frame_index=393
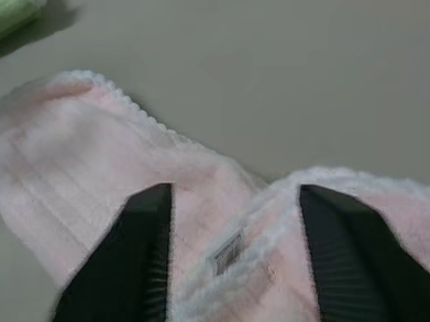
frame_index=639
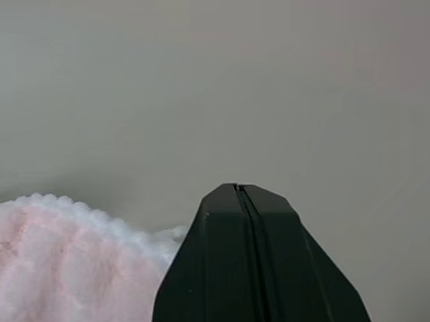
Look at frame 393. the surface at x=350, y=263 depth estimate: 0.073 metres.
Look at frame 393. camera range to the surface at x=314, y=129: 0.245 metres.
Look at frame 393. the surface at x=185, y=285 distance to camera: 0.171 metres.
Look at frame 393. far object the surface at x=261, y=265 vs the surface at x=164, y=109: The surface at x=164, y=109.
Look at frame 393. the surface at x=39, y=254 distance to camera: 0.217 metres.
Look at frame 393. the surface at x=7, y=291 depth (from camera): 0.214 metres.
